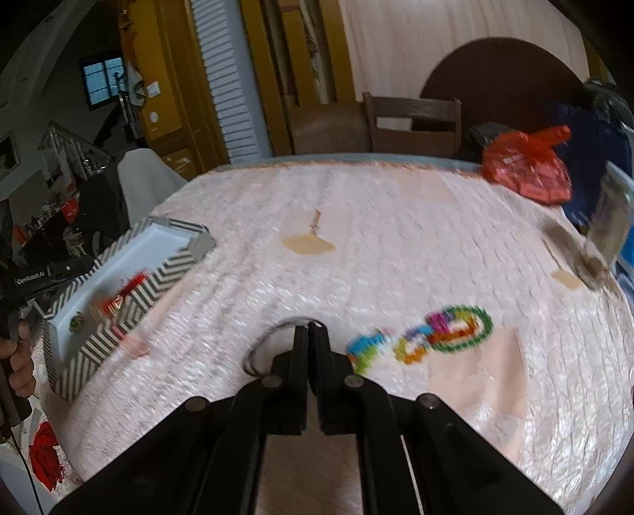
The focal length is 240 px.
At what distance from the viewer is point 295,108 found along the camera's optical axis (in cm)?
90.9

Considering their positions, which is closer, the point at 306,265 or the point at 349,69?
the point at 306,265

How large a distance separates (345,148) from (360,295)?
0.89 m

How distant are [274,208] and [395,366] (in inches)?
12.79

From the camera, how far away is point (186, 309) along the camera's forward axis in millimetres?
262

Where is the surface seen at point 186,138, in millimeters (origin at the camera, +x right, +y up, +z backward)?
(-629, 699, -1027)

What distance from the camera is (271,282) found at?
27.4cm

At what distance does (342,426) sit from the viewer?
0.07 meters

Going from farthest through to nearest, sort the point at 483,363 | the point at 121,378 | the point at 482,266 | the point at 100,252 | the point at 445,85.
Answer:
the point at 100,252 → the point at 445,85 → the point at 482,266 → the point at 121,378 → the point at 483,363

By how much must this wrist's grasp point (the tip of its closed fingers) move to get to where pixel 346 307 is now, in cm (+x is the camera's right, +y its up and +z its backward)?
(3.8, 0.2, -10.3)

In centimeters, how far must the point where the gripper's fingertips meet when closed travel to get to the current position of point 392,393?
9.2

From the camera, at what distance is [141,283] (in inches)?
9.84

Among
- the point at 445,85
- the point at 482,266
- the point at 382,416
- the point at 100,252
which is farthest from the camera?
the point at 100,252

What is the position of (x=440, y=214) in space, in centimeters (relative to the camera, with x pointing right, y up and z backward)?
(20.7, 8.8, -32.5)

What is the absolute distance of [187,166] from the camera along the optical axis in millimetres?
1146

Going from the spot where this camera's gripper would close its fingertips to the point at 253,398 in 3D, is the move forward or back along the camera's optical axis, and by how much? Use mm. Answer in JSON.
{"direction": "back", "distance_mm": 59}

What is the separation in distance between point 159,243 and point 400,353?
1.396ft

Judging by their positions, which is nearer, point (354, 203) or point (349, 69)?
point (354, 203)

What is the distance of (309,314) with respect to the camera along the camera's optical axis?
232 millimetres

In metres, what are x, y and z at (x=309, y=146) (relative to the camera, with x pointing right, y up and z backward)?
(0.013, 0.561, -0.992)

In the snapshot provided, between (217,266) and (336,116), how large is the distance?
879 mm

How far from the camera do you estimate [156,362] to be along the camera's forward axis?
0.21 m

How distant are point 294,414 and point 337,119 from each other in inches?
41.67

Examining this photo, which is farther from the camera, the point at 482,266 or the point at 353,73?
the point at 353,73

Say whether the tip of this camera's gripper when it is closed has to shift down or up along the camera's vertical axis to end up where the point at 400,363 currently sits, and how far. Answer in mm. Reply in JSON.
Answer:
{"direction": "down", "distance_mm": 39}

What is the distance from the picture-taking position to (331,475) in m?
0.12

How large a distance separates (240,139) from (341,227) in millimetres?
1053
